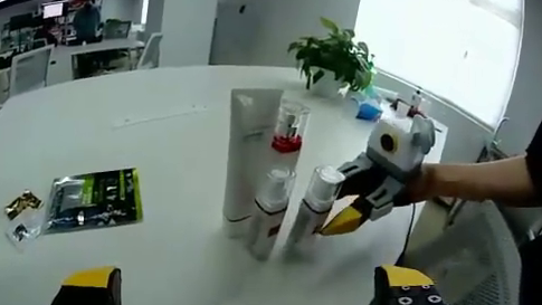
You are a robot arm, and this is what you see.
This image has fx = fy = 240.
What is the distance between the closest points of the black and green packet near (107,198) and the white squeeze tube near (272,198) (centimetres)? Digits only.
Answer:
14.3
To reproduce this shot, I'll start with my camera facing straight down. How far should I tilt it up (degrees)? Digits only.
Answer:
61
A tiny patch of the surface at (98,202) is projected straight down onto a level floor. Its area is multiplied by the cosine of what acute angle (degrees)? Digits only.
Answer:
1
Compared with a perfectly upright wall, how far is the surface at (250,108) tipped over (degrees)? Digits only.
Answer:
6
